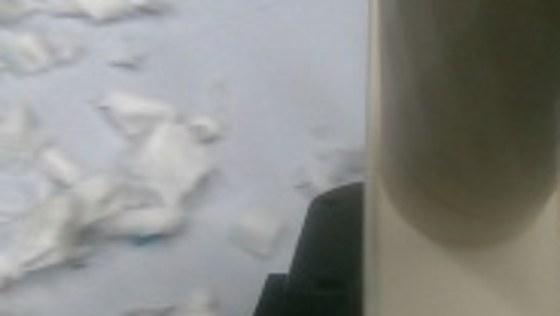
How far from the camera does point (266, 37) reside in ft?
1.03

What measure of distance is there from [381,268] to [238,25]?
0.800 feet

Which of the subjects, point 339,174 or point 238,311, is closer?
point 238,311

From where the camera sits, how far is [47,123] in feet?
0.86

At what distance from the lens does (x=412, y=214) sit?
89mm

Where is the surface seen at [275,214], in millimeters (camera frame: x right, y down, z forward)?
(-1, 21, 248)

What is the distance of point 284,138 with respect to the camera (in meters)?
0.27

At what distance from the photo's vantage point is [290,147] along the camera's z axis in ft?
0.89

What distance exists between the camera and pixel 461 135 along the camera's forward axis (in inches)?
3.02

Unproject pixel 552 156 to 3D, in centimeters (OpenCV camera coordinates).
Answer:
(3.4, 0.0, 7.9)

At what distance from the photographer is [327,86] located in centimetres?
29.7

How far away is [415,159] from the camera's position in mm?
86

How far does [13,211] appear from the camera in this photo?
0.769ft

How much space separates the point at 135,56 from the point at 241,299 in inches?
4.75

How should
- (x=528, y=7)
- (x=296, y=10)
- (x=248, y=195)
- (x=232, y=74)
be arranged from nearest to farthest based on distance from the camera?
(x=528, y=7) < (x=248, y=195) < (x=232, y=74) < (x=296, y=10)

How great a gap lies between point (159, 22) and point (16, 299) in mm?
142

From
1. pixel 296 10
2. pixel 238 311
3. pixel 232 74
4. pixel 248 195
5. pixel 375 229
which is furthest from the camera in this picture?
pixel 296 10

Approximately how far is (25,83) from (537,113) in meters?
0.24

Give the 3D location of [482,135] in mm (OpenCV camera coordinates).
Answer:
(24, -3, 75)

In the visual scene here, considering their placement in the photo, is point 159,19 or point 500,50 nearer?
point 500,50

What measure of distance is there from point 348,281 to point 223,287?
149 mm

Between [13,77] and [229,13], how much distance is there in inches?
3.80

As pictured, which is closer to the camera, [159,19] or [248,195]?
[248,195]
